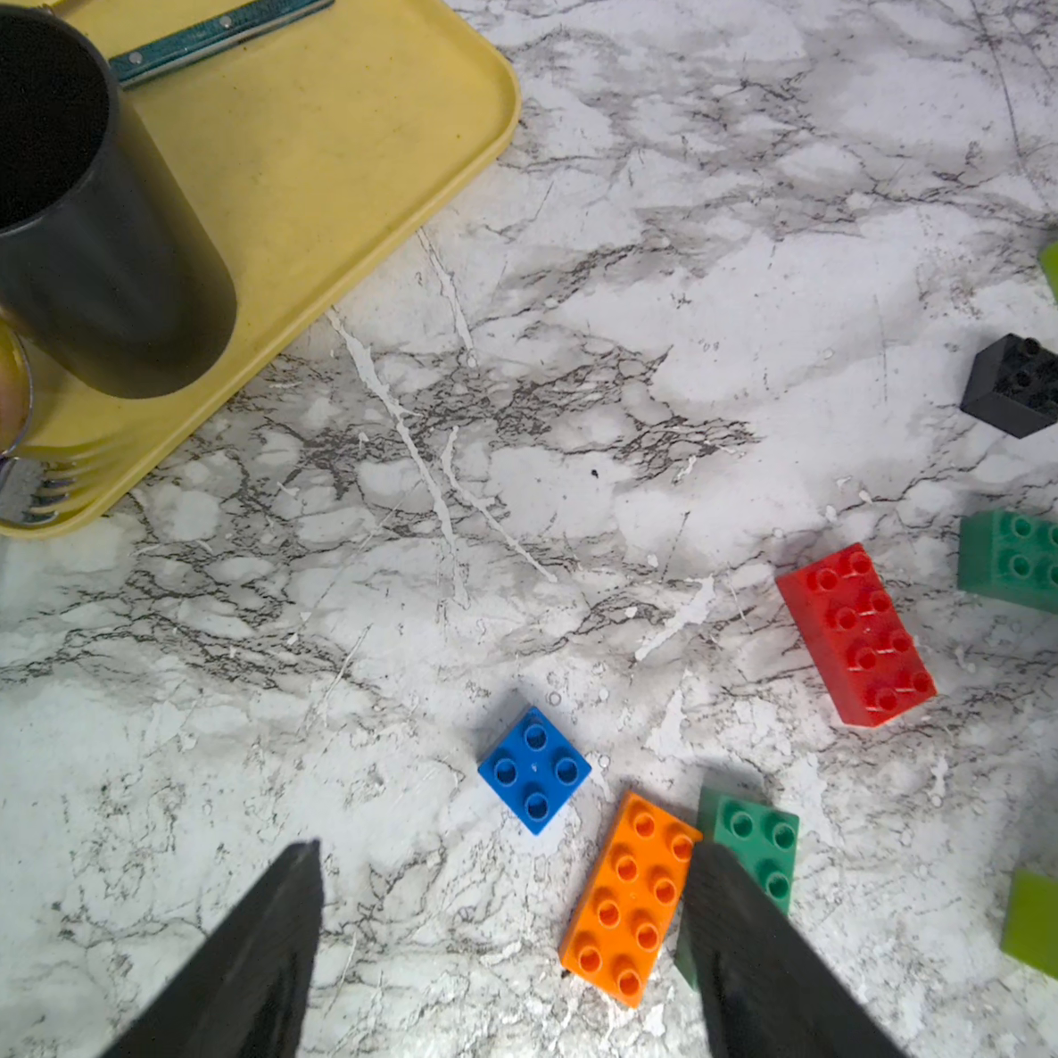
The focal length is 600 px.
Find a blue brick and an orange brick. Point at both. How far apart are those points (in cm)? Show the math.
Blue brick: at (533, 770), depth: about 21.9 cm
Orange brick: at (628, 907), depth: about 22.0 cm
Gap across the image: about 5.9 cm
Depth gap = 22.0 - 21.9 = 0.1 cm
Distance = sqrt(gap across the image^2 + depth gap^2) = sqrt(5.9^2 + 0.1^2) = 5.9 cm
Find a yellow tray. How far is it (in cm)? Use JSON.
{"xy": [325, 134], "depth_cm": 28.0}
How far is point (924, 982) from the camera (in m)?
0.230
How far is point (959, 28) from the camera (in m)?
0.319
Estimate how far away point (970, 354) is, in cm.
28.3
